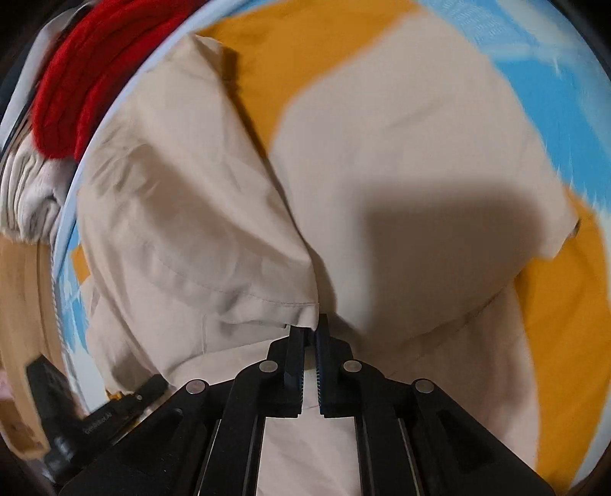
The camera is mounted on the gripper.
Operator: Measure how far pixel (303, 60) and pixel (191, 169) are from each other.
[1] 2.2 cm
[2] 10.2 cm
[3] 4.7 cm
Robot: 2
Operator: What's the depth to pixel (217, 331)?
[1] 64.7 cm
[2] 13.5 cm
[3] 29.6 cm
Robot: 2
Operator: Which of pixel (303, 60) and pixel (450, 118) is the camera farther from?
[1] pixel (450, 118)
[2] pixel (303, 60)
Robot: 2
